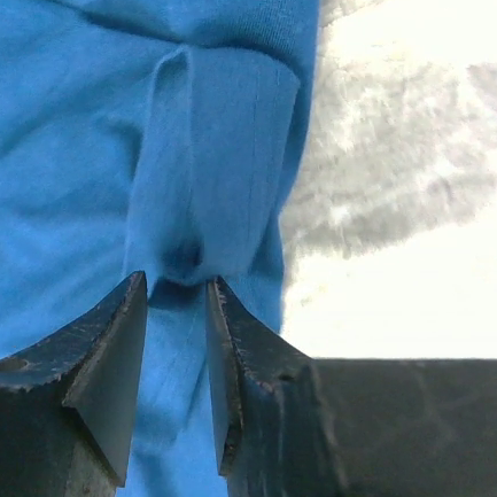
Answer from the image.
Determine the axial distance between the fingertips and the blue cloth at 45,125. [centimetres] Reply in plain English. The blue cloth at 45,125 lies ahead of the gripper tips, along the gripper axis, by 4.5 cm.
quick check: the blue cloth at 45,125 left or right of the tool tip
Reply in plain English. To line up with the blue cloth at 45,125, the gripper must shift left.
